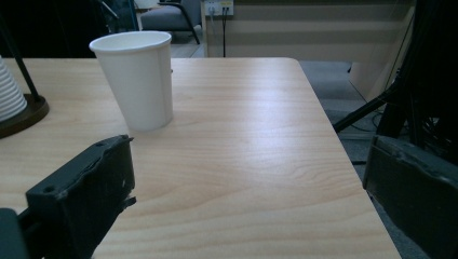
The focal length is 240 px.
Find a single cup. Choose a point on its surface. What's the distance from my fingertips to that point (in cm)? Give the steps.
Where the fingertips would meet: at (246, 143), depth ≈ 11.2 cm
Single cup: at (137, 78), depth ≈ 22.1 cm
Forward = object depth − fingertip depth = 22.1 − 11.2 = 10.9 cm
Right of the fingertips ≈ -9.4 cm
Down from the fingertips ≈ -5.5 cm
Distance = √(forward² + right² + down²) = √(10.9² + (-9.4)² + (-5.5)²) = 15.4 cm
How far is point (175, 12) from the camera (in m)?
2.99
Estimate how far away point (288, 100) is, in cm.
31.0
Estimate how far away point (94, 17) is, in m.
1.34
